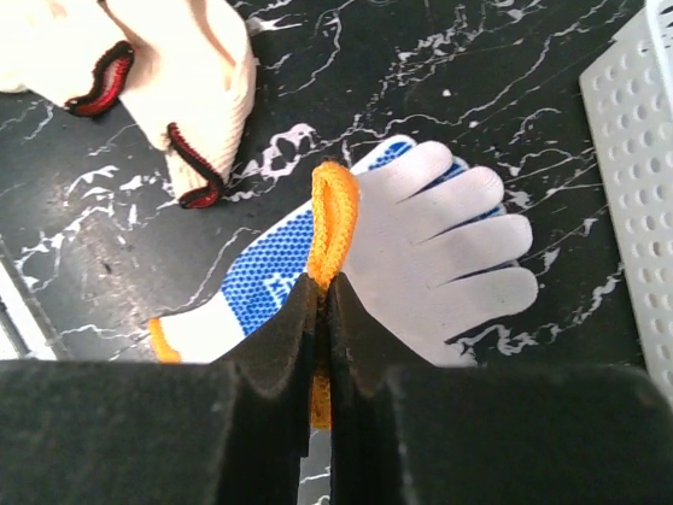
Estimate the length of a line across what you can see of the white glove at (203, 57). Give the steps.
Physical size ≈ 7.7 cm
Opposite edges: (131, 72), (249, 48)
Apparent size = √((249 - 131)² + (72 - 48)²) = 120 px
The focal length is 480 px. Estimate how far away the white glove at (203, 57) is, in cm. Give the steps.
Distance = focal length · physical size / apparent size = 480 · 7.7 / 120 = 30.8 cm
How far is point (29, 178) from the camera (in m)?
0.298
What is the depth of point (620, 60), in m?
0.261
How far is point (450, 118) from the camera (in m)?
0.306
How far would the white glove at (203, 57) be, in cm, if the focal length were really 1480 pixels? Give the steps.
Distance = focal length · physical size / apparent size = 1480 · 7.7 / 120 = 95.0 cm
